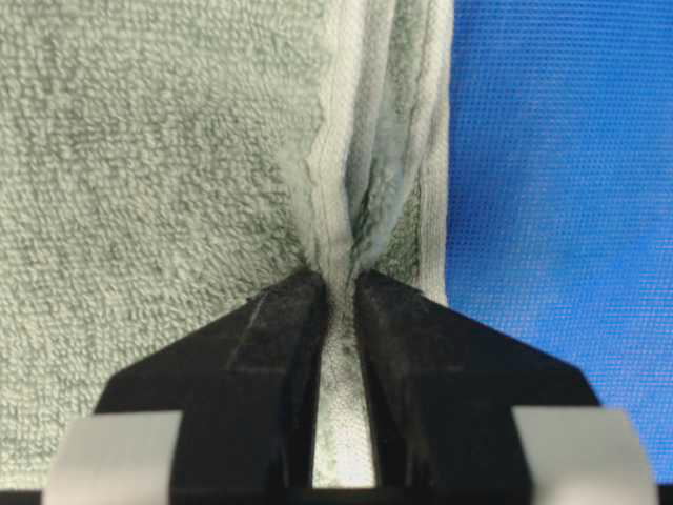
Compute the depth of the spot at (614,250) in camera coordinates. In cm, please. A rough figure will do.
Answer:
17 cm
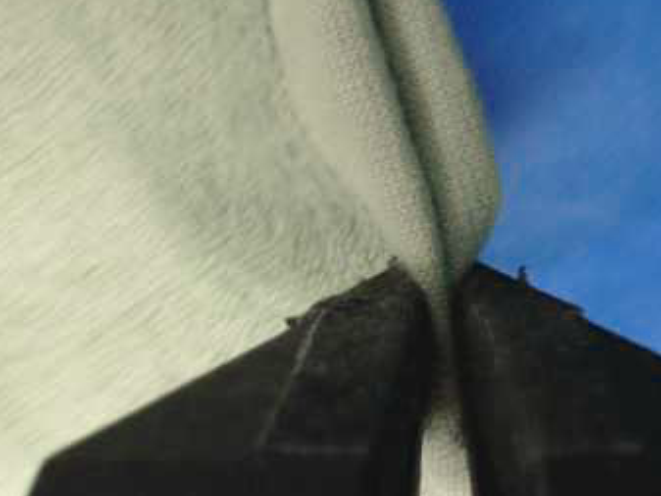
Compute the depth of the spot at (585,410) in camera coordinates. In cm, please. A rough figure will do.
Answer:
10 cm
